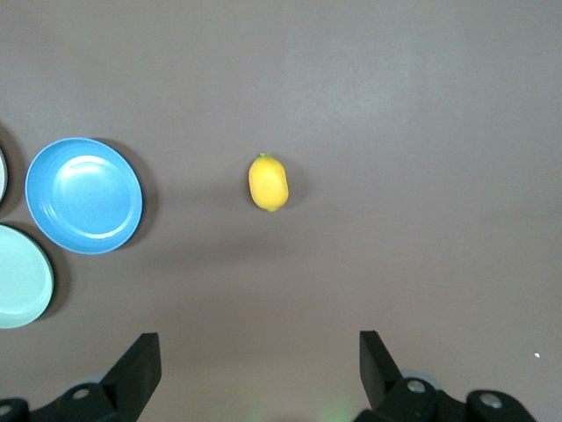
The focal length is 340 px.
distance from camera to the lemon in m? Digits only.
0.514

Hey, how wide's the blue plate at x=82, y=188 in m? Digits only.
0.197

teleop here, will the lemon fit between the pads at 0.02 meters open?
no

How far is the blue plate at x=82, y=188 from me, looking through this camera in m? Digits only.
0.579

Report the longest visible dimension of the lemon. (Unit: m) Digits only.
0.093

